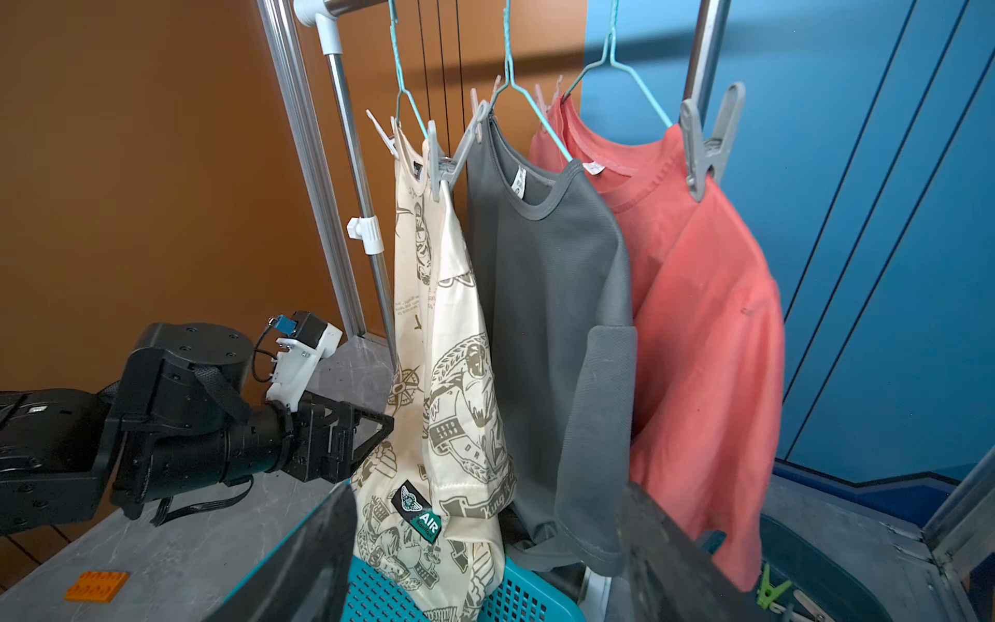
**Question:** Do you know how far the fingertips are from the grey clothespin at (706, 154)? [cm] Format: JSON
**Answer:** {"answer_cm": 20.4}

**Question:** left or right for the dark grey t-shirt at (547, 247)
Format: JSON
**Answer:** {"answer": "right"}

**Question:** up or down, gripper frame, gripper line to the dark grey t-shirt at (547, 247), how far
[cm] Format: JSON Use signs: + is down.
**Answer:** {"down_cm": -0.5}

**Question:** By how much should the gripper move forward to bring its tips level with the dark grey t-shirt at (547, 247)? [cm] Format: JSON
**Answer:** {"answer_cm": 19.5}

